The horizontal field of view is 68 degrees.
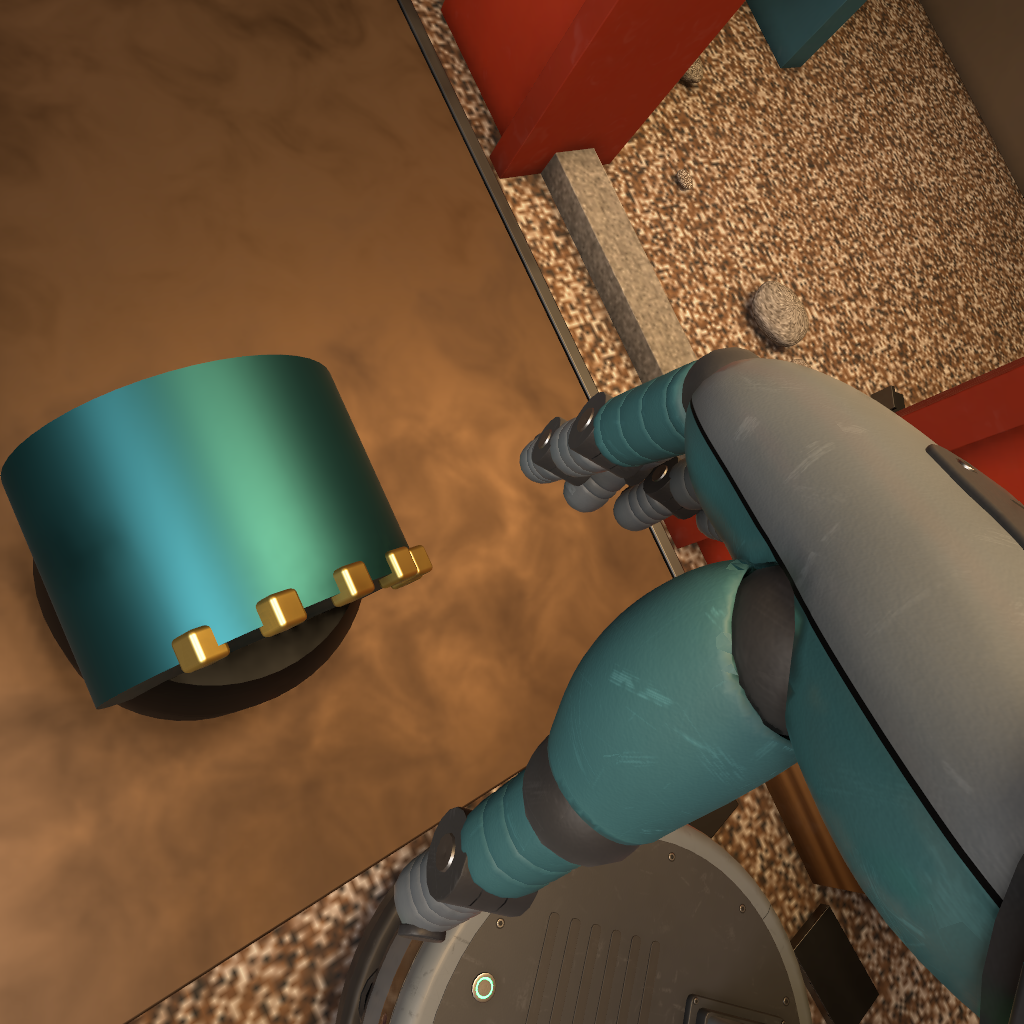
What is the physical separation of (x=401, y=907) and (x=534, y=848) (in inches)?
1.86

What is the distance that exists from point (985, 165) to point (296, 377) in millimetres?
2166

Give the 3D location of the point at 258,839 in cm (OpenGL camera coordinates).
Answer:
(-13.4, -17.3, -40.1)

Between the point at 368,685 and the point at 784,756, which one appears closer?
the point at 784,756

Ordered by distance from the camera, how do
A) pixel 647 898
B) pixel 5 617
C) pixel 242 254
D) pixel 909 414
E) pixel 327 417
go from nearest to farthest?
pixel 327 417, pixel 5 617, pixel 242 254, pixel 647 898, pixel 909 414

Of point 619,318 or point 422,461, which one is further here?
point 619,318

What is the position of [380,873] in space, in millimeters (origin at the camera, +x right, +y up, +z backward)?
(-142, -389, -819)

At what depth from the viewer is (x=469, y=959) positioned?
2.048 ft

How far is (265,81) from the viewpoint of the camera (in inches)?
20.79

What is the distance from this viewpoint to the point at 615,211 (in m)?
1.179

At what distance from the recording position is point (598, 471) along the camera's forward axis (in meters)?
0.191

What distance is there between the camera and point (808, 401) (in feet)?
0.370

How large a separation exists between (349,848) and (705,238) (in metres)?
1.208

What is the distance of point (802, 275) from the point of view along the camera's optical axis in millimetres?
1427

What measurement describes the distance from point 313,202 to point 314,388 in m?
0.289

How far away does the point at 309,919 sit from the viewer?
2.551 ft

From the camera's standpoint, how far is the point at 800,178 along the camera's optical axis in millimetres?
1508

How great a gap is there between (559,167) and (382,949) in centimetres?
105.4

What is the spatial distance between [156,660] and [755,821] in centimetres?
99.9

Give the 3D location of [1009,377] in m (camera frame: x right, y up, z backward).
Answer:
(0.446, 0.121, -0.683)

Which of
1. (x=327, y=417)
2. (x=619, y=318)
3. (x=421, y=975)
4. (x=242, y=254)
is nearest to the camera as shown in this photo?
(x=327, y=417)

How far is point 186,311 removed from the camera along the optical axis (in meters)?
0.460

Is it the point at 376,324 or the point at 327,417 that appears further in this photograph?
the point at 376,324
